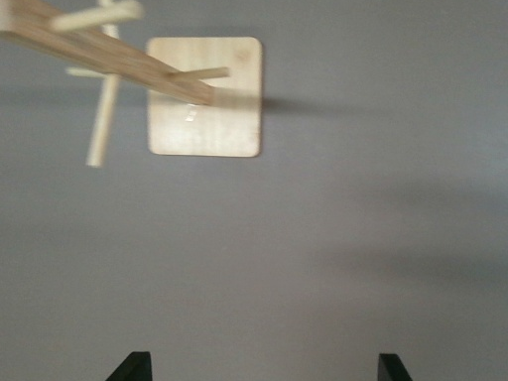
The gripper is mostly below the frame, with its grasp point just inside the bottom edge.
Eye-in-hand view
Which side of the fingers is the wooden block at pixel (222,129) on, and how far over?
=> left by 0.085 m
how far is the wooden block at pixel (222,129) in front of gripper along the direction its pointing
=> 0.402 m
